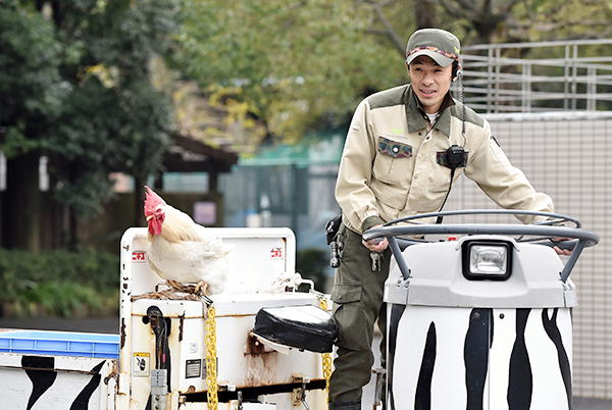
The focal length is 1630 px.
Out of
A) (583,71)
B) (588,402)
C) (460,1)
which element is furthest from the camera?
(583,71)

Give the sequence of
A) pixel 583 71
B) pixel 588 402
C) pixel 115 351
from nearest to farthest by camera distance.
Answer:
pixel 115 351 → pixel 588 402 → pixel 583 71

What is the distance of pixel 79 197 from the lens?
98.1ft

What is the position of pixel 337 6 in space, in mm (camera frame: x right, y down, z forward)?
(506, -3225, 26500)

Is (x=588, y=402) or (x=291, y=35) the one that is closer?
(x=588, y=402)

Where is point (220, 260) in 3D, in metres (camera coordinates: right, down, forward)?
(-0.44, 0.29, 8.41)

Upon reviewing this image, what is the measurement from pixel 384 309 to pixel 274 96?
3254cm

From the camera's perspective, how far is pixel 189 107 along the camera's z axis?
200 feet

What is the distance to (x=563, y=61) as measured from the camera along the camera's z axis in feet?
50.5

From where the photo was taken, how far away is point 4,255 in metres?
28.3

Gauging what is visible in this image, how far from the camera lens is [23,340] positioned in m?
8.84

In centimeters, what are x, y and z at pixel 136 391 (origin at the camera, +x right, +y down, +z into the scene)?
(-81, 89, 780)

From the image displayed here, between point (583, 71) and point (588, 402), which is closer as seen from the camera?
point (588, 402)

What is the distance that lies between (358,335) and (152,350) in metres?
0.98

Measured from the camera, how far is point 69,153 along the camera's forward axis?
28.4 meters

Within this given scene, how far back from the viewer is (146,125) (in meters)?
30.5

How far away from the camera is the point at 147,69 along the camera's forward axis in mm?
31094

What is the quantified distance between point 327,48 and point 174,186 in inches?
962

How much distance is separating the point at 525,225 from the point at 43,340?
3.62m

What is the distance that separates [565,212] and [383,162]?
7541mm

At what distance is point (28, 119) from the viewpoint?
2789 cm

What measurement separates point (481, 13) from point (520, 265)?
2053 cm
